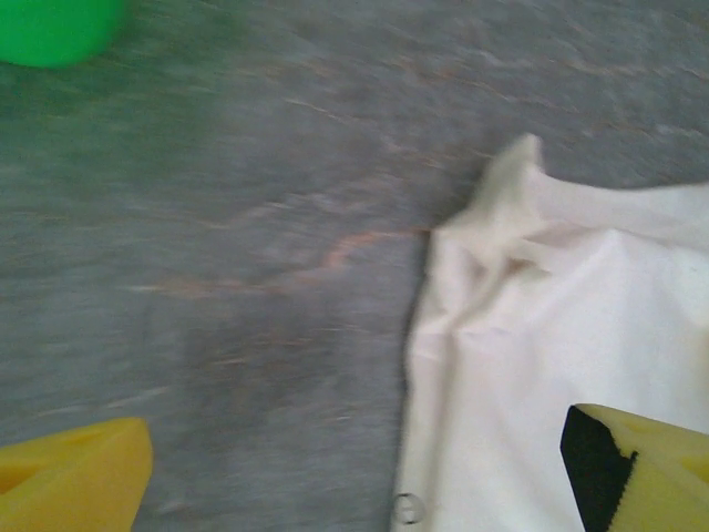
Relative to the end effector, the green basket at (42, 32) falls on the left.
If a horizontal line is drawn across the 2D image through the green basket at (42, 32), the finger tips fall below it.
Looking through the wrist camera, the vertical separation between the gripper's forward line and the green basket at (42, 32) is 0.080 m up.
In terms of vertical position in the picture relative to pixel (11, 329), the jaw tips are further down.
